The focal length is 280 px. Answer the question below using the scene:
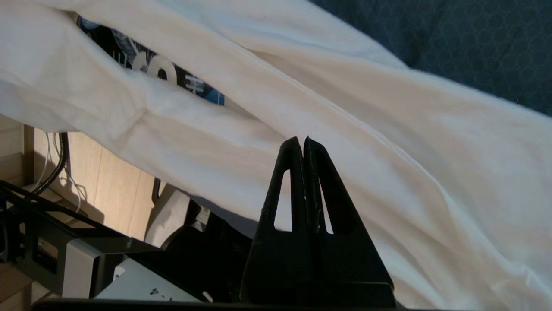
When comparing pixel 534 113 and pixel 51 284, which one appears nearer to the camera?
pixel 534 113

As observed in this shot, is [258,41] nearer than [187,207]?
Yes

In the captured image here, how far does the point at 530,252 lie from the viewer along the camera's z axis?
16.1 cm

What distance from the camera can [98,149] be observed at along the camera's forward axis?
119.4 centimetres

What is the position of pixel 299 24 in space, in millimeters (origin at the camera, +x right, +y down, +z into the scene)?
(14, -82, 175)

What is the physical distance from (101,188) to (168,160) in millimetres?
1242

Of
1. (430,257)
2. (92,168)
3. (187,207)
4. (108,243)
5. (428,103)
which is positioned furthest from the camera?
(92,168)

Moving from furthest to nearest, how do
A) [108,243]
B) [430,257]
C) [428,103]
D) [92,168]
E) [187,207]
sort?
[92,168] > [187,207] > [108,243] > [430,257] > [428,103]

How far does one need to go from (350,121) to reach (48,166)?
5.452 ft

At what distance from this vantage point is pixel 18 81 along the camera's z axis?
0.24 metres

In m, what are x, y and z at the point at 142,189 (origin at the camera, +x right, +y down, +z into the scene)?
(-0.566, 0.143, 1.173)

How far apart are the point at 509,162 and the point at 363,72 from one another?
99 millimetres

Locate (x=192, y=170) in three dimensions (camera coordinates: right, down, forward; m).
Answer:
(-0.075, 0.013, 0.247)

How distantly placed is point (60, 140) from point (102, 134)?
1264 mm

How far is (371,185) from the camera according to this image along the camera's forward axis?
0.17m

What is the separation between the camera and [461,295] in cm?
18.2

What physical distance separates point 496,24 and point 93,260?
51.6 cm

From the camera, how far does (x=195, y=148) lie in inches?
9.46

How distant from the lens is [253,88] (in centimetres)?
18.0

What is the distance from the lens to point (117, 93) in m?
0.24

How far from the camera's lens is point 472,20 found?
0.518ft
